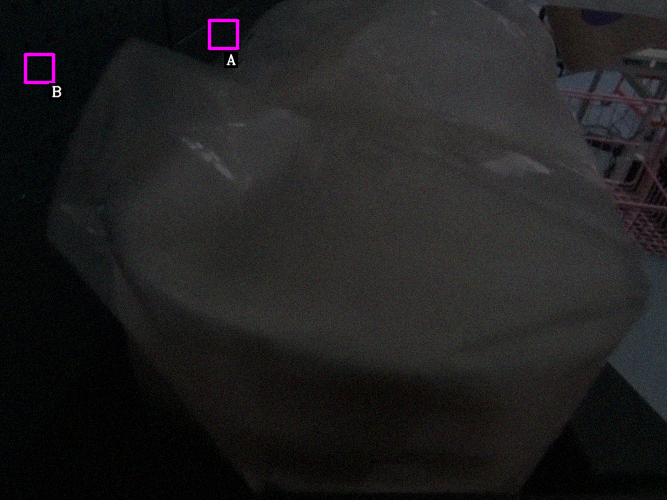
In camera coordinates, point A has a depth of 707 mm.
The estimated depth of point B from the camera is 330 mm.
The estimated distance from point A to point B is 431 mm.
